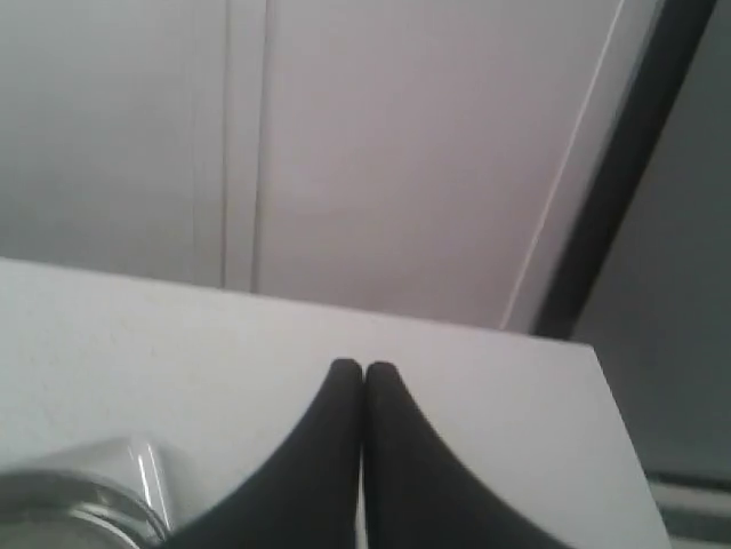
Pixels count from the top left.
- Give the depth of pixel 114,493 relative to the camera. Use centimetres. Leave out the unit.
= 43.3
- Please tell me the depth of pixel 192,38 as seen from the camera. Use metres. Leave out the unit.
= 0.887
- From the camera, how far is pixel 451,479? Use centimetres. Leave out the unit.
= 7.4
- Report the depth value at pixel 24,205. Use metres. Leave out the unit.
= 1.072
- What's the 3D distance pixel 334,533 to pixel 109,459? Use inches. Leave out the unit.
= 18.6
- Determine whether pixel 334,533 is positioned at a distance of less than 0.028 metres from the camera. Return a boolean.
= False
